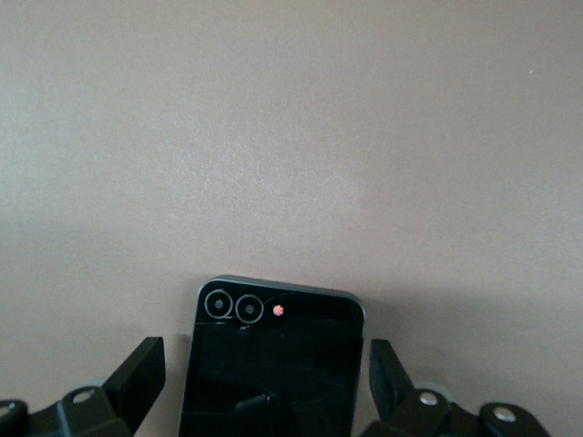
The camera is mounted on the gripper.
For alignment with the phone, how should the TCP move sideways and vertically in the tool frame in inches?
0.1 inches right, then 0.0 inches down
